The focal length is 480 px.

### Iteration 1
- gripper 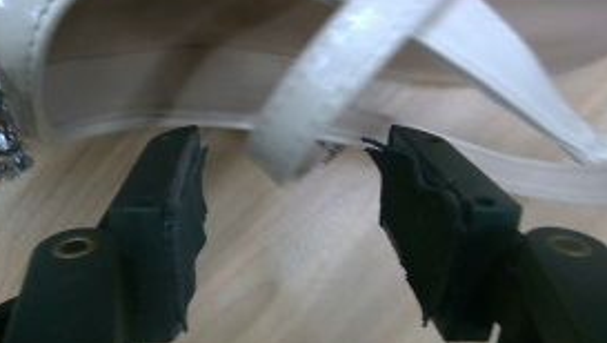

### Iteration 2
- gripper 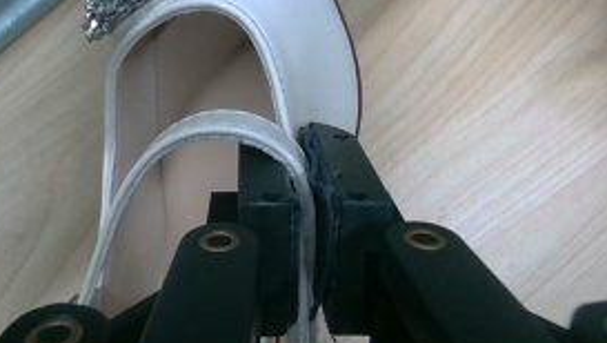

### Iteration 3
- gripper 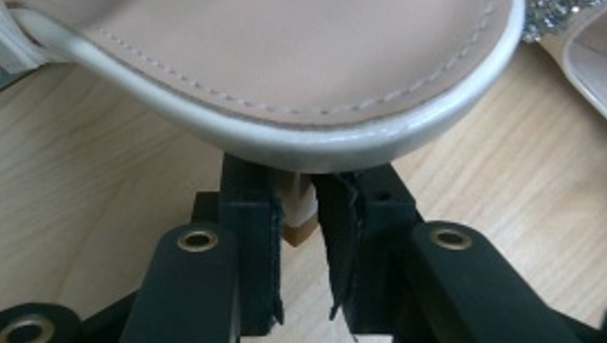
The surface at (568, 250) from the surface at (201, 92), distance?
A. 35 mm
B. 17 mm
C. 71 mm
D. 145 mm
D
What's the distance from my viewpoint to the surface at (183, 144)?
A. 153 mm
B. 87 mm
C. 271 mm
A
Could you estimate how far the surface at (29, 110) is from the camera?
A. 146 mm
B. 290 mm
A
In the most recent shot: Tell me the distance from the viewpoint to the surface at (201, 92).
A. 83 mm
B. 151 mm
A
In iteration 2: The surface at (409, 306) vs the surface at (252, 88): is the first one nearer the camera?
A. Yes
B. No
A
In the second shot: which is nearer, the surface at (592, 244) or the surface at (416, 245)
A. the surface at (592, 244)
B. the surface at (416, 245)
B
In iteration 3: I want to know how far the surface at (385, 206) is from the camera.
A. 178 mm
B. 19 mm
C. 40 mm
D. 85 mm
D
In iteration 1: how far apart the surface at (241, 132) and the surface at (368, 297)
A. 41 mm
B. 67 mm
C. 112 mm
B
